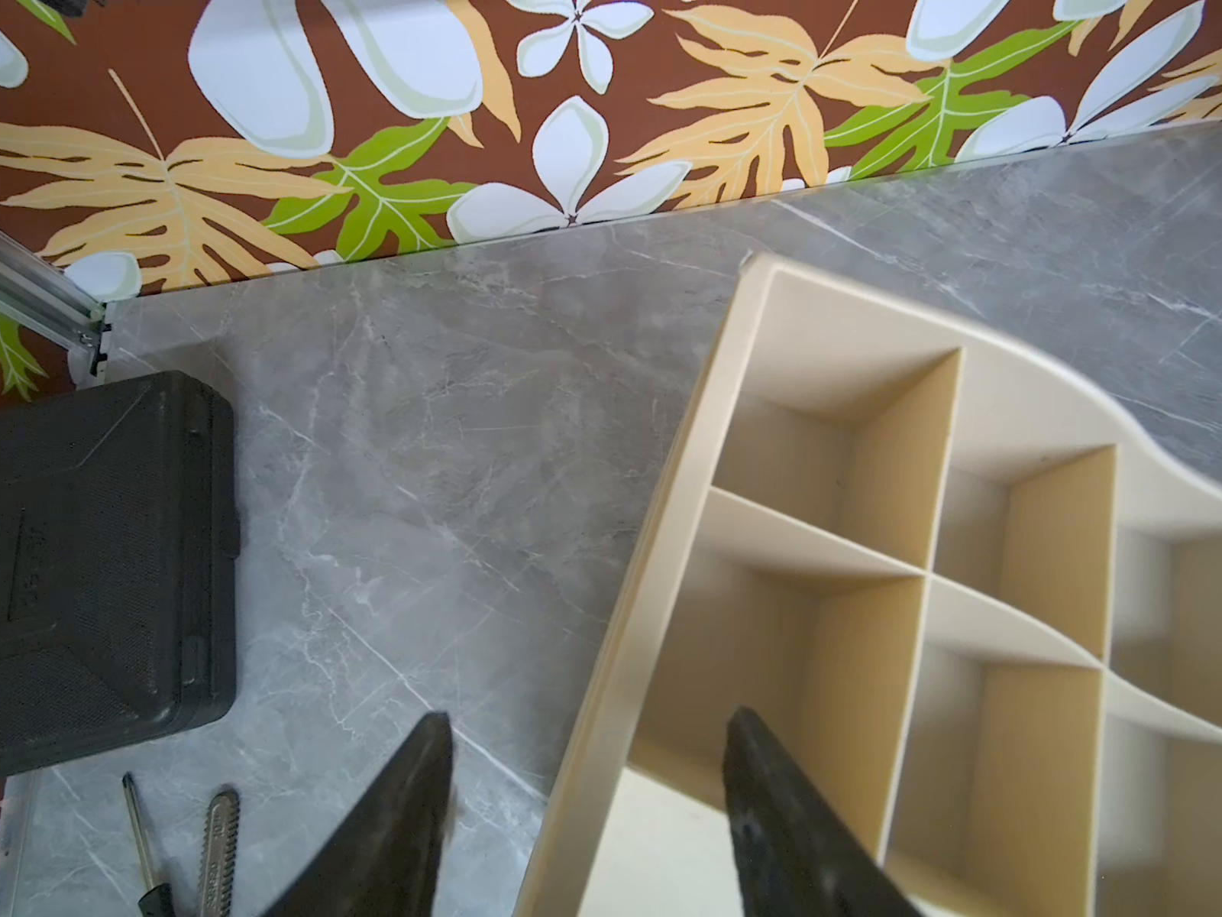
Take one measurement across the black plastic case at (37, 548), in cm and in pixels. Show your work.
Actual size: about 23.6 cm
Endpoints: (6, 407), (84, 757)
Size in pixels = sqrt((84 - 6)^2 + (757 - 407)^2) = 359 px
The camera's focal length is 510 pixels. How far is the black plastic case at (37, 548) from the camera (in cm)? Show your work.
Distance from the camera = focal length * actual size / size in pixels = 510 * 23.6 / 359 = 33.5 cm
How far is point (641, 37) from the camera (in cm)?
36.2
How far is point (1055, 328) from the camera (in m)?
0.439
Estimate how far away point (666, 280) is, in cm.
46.2
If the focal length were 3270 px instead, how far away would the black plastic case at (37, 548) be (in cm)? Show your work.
Distance from the camera = focal length * actual size / size in pixels = 3270 * 23.6 / 359 = 215.0 cm
